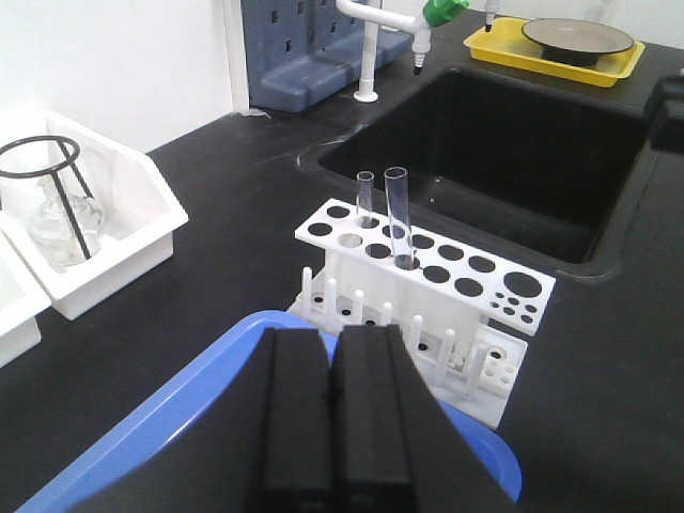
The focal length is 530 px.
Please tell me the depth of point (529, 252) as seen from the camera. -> I'd say 622 mm.
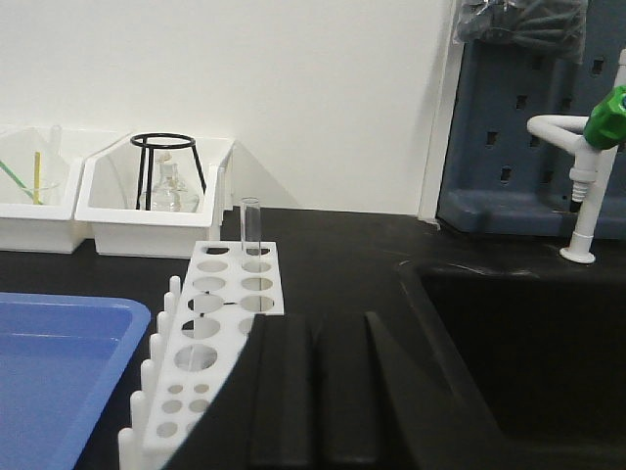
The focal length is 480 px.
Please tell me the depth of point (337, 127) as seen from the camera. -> I'd say 764 mm.
